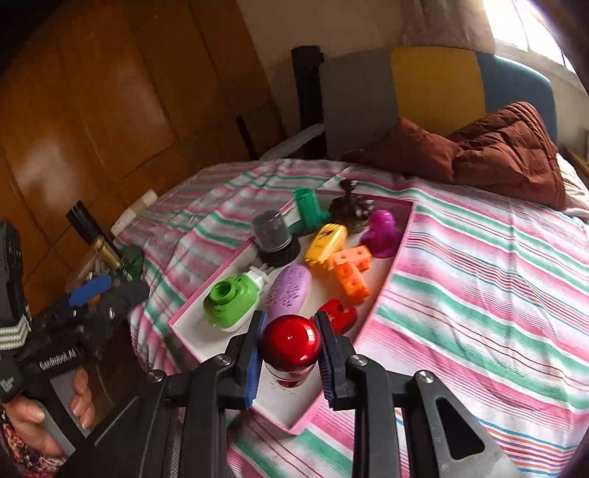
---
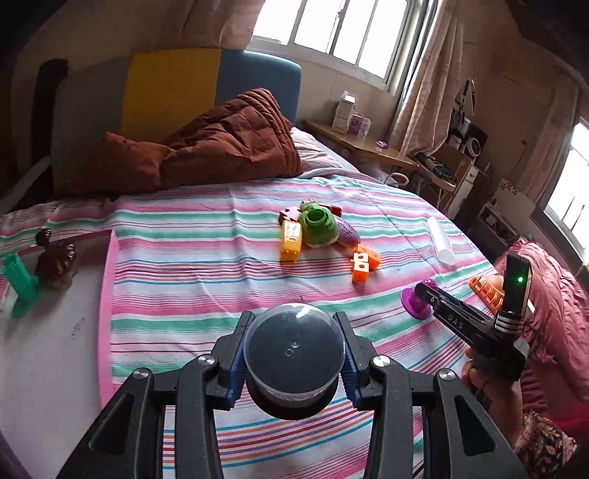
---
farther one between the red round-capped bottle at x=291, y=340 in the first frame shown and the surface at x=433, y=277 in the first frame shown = the surface at x=433, y=277 in the first frame shown
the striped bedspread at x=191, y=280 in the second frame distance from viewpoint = 9 inches
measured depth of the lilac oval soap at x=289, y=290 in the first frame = 9 inches
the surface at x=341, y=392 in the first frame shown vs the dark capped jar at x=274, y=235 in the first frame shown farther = the dark capped jar at x=274, y=235 in the first frame shown
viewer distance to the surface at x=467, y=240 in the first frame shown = 9 inches
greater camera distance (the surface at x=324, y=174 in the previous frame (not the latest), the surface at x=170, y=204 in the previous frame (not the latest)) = the surface at x=170, y=204 in the previous frame (not the latest)
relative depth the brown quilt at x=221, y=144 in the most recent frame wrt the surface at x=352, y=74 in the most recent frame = -28 inches
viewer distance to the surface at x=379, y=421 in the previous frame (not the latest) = 2 inches
